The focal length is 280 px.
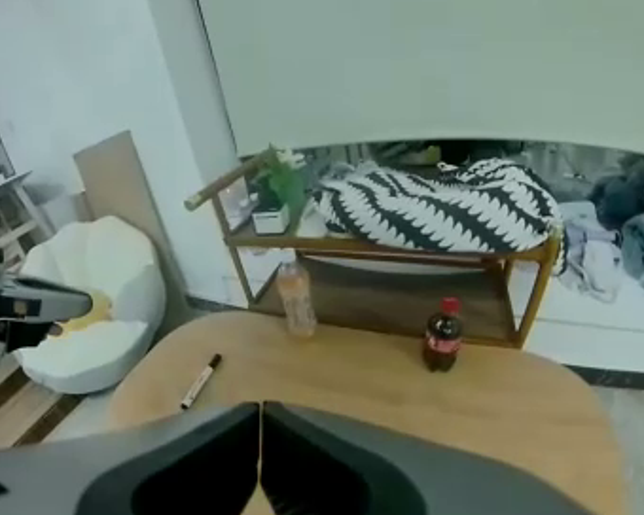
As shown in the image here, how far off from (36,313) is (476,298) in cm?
83.9

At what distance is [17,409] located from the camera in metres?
0.77

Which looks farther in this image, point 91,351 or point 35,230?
point 35,230

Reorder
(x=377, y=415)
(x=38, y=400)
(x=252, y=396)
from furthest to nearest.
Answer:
(x=38, y=400) → (x=252, y=396) → (x=377, y=415)

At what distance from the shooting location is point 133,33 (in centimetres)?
72.0

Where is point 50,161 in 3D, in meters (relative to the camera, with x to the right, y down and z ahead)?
(-1.789, -0.686, 1.361)

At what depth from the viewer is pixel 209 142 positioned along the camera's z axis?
3.215ft

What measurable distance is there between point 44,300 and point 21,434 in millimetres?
1280

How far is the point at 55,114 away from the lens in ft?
3.57

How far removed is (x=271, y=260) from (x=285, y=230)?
1.634 ft

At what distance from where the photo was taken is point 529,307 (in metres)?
0.52

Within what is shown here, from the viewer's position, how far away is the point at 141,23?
0.69 metres

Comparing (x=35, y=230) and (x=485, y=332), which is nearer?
(x=485, y=332)

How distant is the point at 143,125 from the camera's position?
3.070ft

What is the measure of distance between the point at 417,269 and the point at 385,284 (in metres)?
0.12

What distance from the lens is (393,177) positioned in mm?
669

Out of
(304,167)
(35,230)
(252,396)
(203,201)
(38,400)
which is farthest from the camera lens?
(35,230)

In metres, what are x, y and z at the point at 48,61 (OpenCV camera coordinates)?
(-1.339, -1.059, 0.898)

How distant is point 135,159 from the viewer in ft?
3.42

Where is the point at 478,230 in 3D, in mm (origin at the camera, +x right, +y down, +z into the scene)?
(240, -42, 430)

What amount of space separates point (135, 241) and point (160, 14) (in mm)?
968

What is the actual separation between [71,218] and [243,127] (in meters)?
1.41
